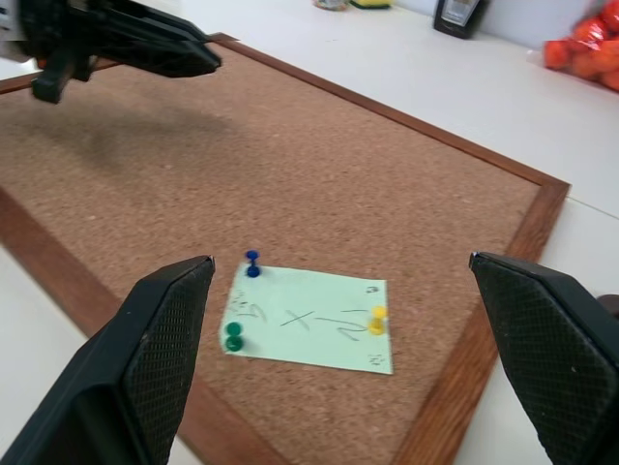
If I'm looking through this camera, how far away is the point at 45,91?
Around 20.9 cm
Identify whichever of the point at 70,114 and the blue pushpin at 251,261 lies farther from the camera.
The point at 70,114
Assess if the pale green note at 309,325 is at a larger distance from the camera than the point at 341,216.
No
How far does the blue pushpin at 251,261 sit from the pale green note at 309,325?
Around 4.2 cm
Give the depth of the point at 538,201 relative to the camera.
Around 26.2 cm
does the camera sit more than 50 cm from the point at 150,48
No
